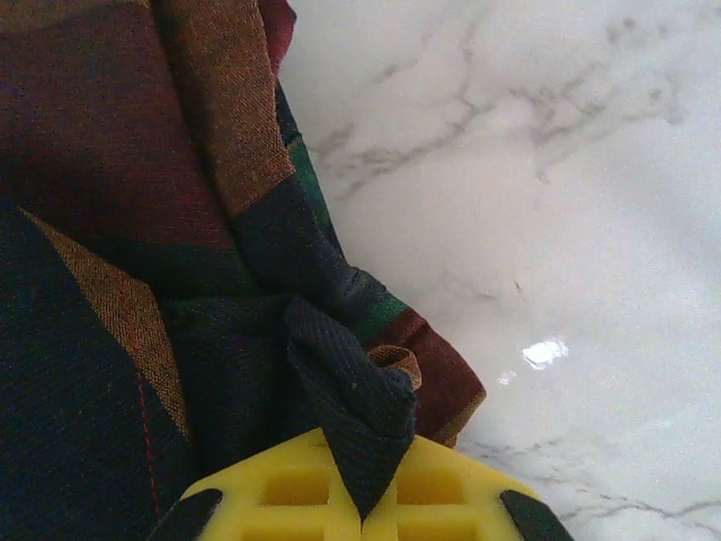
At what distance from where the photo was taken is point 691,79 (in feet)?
0.429

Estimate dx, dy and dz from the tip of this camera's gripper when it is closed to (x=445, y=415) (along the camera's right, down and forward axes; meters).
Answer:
(0.021, 0.000, 0.018)

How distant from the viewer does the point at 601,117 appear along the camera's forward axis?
0.134m

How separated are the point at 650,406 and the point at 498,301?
2.59 inches

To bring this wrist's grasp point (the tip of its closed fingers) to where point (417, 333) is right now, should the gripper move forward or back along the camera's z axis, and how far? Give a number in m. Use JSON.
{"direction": "forward", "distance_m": 0.025}

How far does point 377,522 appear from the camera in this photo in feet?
0.185

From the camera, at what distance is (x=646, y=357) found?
0.484ft

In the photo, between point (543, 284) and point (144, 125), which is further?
point (543, 284)

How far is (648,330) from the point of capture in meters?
0.146

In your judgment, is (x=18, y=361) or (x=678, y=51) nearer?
(x=18, y=361)

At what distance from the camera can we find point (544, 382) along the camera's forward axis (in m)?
0.150

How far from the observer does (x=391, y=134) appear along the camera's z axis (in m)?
0.137

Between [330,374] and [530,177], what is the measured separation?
10.1 centimetres

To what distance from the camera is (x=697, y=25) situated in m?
0.128

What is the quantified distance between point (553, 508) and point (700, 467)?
5.3cm

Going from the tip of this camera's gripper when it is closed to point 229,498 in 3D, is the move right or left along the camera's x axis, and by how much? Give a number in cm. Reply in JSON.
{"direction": "left", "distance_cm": 1.9}

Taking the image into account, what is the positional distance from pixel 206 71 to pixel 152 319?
53 mm

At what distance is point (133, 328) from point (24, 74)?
5.8 cm

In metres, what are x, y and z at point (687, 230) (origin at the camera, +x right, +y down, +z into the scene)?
(0.104, -0.014, 0.139)

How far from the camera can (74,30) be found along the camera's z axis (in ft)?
0.297

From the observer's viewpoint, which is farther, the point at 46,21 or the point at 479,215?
the point at 479,215

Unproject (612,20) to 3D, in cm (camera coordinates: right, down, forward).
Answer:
(7.4, -7.4, 12.9)

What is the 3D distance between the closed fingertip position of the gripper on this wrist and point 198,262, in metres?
0.053

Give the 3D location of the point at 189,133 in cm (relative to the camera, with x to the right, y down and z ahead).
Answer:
(-3.6, -3.0, 9.4)

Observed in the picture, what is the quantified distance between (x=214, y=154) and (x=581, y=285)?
11.8 cm
